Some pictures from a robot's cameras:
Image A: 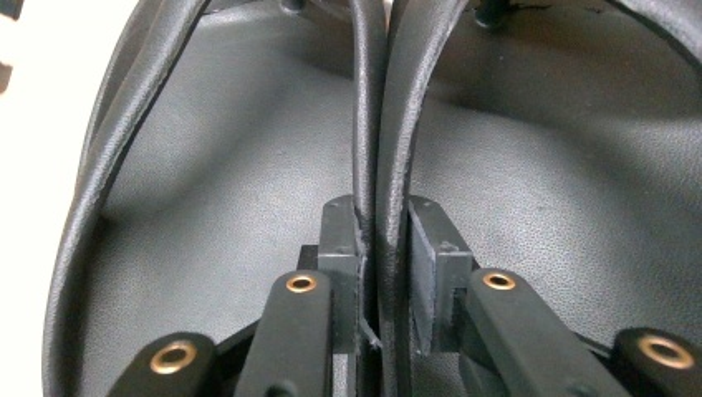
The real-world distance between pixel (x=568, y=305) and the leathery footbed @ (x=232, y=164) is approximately 135 millimetres.
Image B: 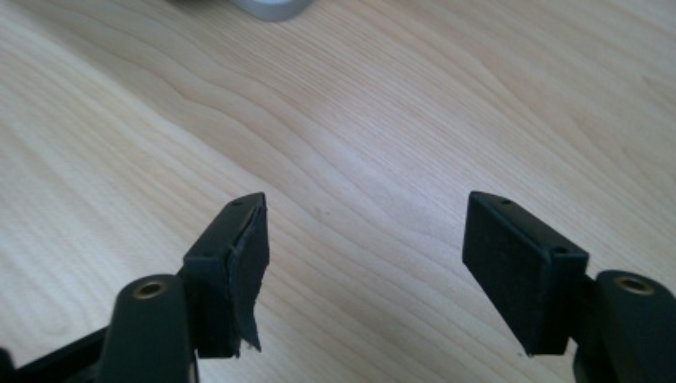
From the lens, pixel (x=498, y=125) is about 191 millimetres away.
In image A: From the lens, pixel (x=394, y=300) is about 84 millimetres away.
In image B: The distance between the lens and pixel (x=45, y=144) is 170 millimetres.
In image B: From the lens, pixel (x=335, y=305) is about 152 millimetres away.
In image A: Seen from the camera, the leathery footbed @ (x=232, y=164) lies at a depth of 156 millimetres.
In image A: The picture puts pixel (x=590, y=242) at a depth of 115 millimetres.
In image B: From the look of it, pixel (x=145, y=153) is 172 millimetres from the camera.
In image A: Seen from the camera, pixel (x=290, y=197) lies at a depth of 146 millimetres.
